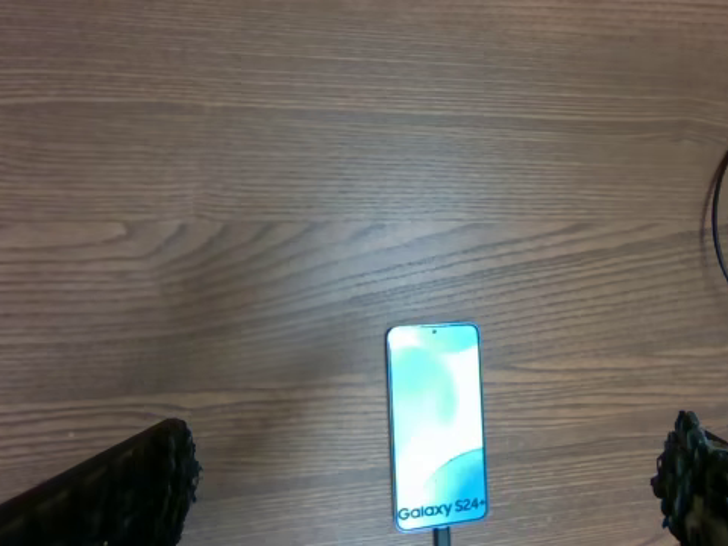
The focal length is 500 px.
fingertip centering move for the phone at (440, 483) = 0.3 centimeters right, 24.6 centimeters down.
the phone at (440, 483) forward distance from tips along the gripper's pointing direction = 20.5 centimeters.
